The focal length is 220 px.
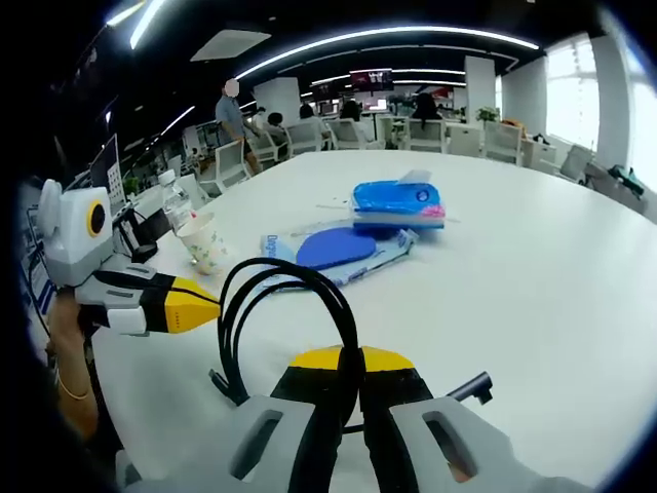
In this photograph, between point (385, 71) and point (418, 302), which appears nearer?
point (418, 302)

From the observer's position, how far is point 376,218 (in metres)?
0.301

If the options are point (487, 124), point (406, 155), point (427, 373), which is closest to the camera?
point (427, 373)

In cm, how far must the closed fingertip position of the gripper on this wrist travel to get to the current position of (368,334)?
8.1

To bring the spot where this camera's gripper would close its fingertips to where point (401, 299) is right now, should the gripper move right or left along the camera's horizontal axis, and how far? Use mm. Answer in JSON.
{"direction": "right", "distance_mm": 51}

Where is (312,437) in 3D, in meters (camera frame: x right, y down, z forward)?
(-0.010, 0.055, 0.046)

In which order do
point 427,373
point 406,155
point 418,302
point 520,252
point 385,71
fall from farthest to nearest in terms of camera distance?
point 385,71, point 406,155, point 520,252, point 418,302, point 427,373

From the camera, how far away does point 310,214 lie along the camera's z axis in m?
0.432

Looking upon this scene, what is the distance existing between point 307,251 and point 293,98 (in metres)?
6.039

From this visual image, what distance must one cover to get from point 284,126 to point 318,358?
3362 millimetres

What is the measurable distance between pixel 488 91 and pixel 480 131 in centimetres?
324.5

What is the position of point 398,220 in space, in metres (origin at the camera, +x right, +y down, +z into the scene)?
(0.074, -0.043, 0.295)

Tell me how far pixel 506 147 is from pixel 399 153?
2206 mm

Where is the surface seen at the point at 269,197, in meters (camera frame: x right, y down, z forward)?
(-0.206, -0.145, 0.552)

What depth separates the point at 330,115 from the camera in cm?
321.1

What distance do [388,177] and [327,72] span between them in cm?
567.2

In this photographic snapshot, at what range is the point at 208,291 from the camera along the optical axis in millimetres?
277

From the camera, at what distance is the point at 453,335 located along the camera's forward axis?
0.186 m

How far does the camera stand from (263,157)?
313.5 centimetres

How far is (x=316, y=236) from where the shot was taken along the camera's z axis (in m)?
0.325

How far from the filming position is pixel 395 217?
0.967 feet

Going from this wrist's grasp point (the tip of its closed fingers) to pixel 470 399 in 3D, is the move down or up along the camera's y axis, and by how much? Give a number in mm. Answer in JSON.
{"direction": "down", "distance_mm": 70}

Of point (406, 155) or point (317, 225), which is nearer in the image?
point (317, 225)

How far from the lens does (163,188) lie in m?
0.269

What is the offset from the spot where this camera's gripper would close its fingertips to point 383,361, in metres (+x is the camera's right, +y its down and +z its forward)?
(0.006, -0.004, -0.036)

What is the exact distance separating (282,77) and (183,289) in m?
6.271

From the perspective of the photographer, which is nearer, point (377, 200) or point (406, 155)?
point (377, 200)
